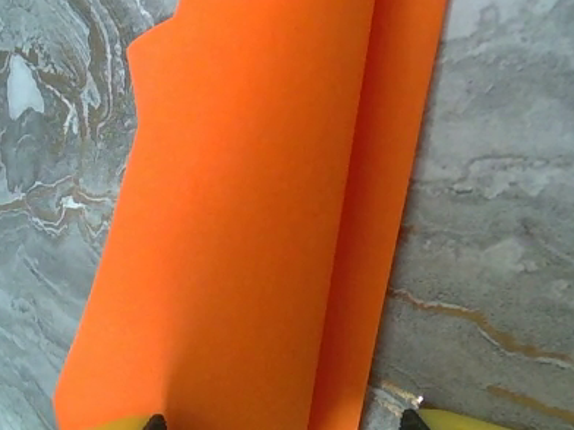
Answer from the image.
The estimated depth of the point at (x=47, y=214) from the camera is 16.4 cm.
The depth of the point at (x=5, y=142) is 17.5 cm.
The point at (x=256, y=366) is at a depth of 9.3 cm.
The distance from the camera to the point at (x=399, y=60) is 8.2 cm.
